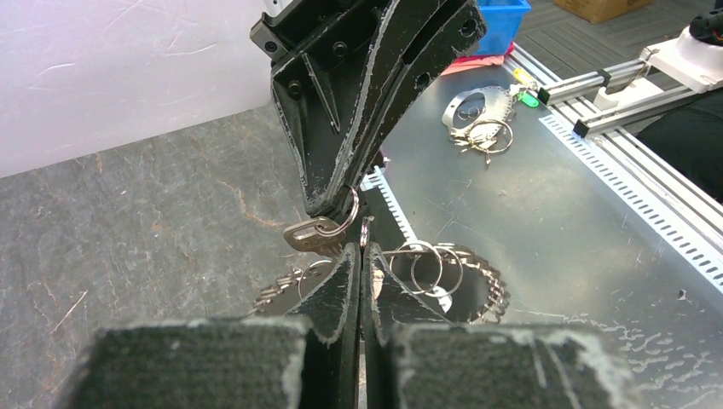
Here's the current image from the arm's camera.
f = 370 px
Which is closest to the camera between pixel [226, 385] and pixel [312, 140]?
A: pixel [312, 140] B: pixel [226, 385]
B: pixel [226, 385]
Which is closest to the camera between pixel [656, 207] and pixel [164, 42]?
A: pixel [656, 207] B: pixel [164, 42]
A: pixel [656, 207]
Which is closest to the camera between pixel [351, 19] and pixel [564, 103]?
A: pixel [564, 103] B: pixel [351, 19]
B: pixel [351, 19]
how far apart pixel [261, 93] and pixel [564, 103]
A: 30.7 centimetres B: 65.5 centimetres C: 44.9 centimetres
B: 65.5 centimetres
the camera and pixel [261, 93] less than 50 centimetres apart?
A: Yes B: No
B: No
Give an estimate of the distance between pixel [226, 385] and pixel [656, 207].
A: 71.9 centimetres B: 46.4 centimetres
A: 71.9 centimetres
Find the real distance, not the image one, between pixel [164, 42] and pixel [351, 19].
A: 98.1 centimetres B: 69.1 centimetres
B: 69.1 centimetres
